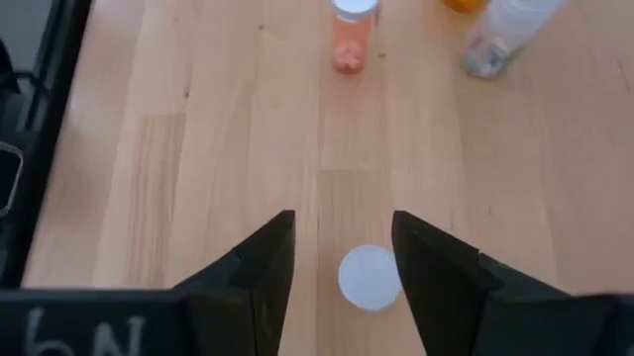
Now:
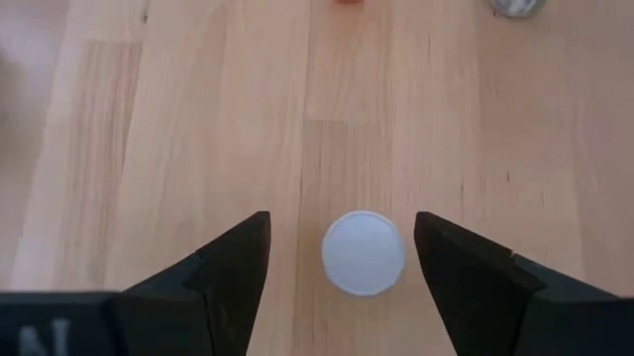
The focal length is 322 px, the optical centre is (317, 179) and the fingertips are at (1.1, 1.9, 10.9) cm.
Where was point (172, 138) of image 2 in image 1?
[212, 189]
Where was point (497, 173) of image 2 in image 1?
[481, 209]
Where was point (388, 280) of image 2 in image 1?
[389, 298]
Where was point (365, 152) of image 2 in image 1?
[369, 195]
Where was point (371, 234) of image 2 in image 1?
[375, 263]
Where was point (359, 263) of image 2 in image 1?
[366, 285]
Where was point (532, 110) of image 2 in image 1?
[506, 153]
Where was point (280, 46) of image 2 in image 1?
[296, 111]
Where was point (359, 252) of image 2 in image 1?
[366, 277]
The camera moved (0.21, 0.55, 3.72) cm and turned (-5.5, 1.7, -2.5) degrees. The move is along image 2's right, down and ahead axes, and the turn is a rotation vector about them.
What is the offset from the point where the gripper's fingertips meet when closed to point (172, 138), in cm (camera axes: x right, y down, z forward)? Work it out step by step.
Same point in image 1: (212, 189)
Lens distortion: small
Corrected for the turn = (212, 189) rotated by (5.5, -1.7, 2.5) degrees = (201, 153)
Disparity in x = 201 - 172 = 29 px
Pixels from centre = 201 - 317 = -116 px
Depth = (focal length · move right - pixels from centre · move ahead) / disparity = (322 · 0.21 - (-116) · 3.72) / 29 = (67.62 - (-431.52)) / 29 = 499.14 / 29 = 17.2 cm
Right of the camera = (x - centre x) · depth / focal length = (172 - 317) · 17.2 / 322 = -7.7 cm
Down from the camera = (y - centre y) · depth / focal length = (138 - 179) · 17.2 / 322 = -2.2 cm
From the fingertips = (right, down, depth) - fingertips = (-7.7, -2.2, 17.2) - (1.1, 1.9, 10.9) = (-8.8, -4.1, 6.3) cm
Between the fingers? no
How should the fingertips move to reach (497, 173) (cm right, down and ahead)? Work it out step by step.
Same point in image 1: (481, 209)
Lens distortion: small
Corrected for the turn = (481, 209) rotated by (5.5, -1.7, 2.5) degrees = (468, 185)
Disparity in x = 468 - 497 = -29 px
Pixels from centre = 468 - 317 = 151 px
Depth = (focal length · move right - pixels from centre · move ahead) / disparity = (322 · 0.21 - 151 · 3.72) / (-29) = (67.62 - 561.72) / (-29) = -494.1 / (-29) = 17.0 cm
Right of the camera = (x - centre x) · depth / focal length = (497 - 317) · 17.0 / 322 = 9.5 cm
Down from the camera = (y - centre y) · depth / focal length = (173 - 179) · 17.0 / 322 = -0.3 cm
From the fingertips = (right, down, depth) - fingertips = (9.5, -0.3, 17.0) - (1.1, 1.9, 10.9) = (8.4, -2.2, 6.1) cm
Between the fingers? no
